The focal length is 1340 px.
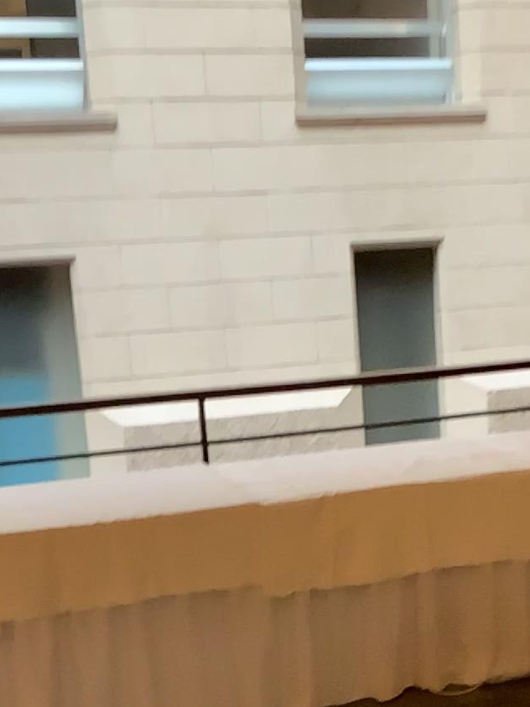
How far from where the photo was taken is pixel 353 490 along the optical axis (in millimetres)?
4403

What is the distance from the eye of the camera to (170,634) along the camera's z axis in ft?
14.0

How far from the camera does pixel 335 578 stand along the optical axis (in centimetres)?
439

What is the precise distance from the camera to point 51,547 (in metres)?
4.15
